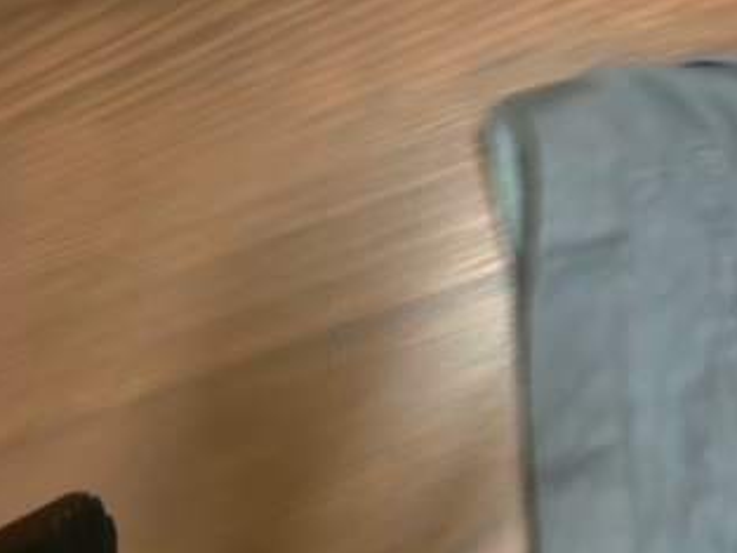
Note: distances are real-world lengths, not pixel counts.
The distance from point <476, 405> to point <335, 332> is 6.4 centimeters.
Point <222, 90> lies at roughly 32.9 centimeters from the camera.
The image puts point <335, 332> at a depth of 31.4 centimeters.
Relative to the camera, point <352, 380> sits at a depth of 31.2 centimeters.
